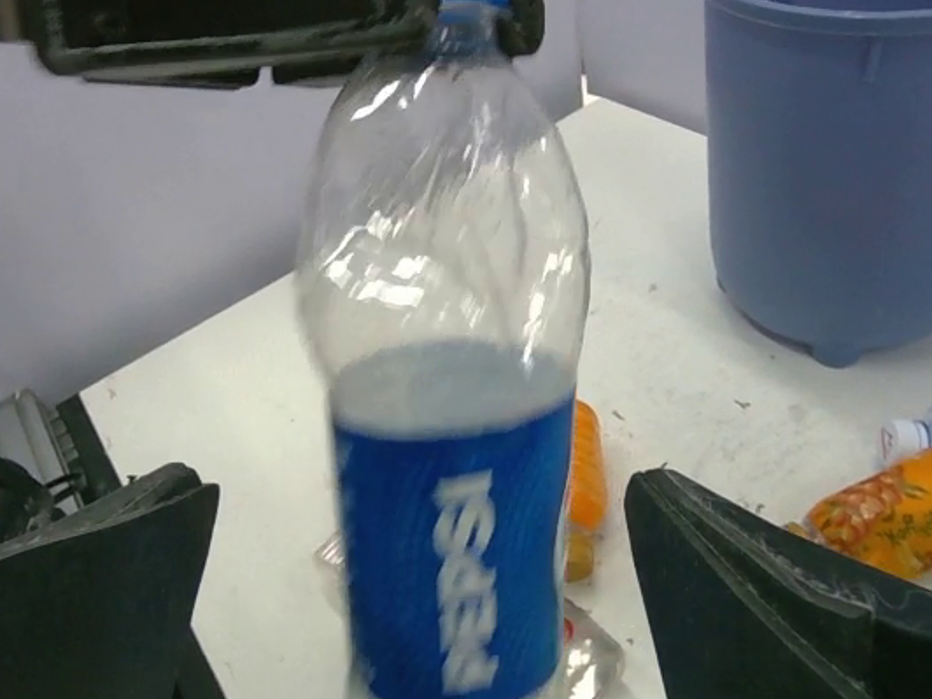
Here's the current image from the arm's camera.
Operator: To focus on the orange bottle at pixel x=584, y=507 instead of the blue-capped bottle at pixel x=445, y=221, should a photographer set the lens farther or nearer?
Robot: farther
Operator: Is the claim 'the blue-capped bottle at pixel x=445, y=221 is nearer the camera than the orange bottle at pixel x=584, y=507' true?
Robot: yes
